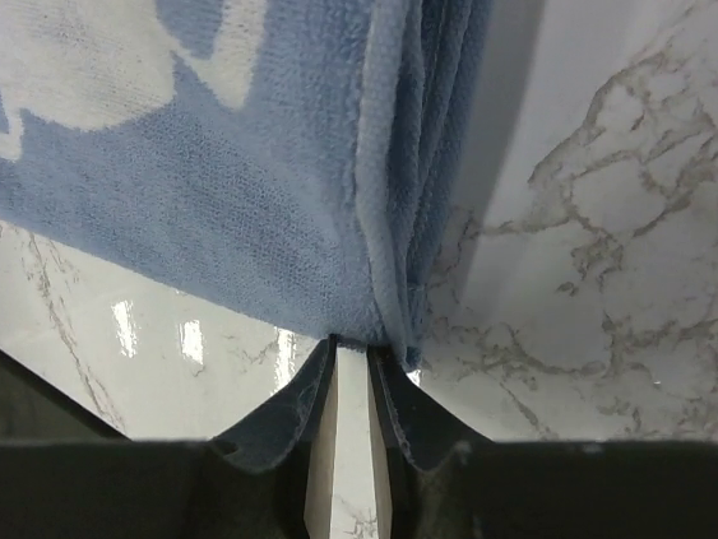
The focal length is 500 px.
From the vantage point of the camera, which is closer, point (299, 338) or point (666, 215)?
point (666, 215)

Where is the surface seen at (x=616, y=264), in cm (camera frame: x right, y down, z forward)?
(5.6, -0.1, 10.7)

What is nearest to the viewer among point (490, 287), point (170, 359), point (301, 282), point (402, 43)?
point (402, 43)

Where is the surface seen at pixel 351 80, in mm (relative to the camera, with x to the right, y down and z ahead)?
(-2, -40, 107)

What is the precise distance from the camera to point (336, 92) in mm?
111

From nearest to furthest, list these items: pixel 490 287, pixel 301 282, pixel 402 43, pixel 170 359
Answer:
pixel 402 43 < pixel 490 287 < pixel 301 282 < pixel 170 359

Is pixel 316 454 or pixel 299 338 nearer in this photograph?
pixel 316 454

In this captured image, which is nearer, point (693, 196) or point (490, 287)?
point (693, 196)

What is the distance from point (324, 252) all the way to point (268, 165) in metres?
0.029

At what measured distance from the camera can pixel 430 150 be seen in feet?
0.381

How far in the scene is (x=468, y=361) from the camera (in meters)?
0.136

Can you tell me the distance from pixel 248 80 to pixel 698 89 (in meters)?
0.097

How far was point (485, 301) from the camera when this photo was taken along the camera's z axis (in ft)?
0.417

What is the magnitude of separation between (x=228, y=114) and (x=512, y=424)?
11.7cm

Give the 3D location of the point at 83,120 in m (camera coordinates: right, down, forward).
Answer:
(-0.101, -0.054, 0.182)

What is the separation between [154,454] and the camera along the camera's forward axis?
34mm

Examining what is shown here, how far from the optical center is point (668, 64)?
91 millimetres

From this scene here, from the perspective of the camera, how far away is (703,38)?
8.7 cm

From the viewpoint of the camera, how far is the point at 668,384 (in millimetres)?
111

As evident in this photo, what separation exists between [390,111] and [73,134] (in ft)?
0.462

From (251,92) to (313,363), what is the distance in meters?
0.070

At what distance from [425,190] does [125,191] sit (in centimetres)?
11.9

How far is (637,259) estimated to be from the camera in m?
0.105
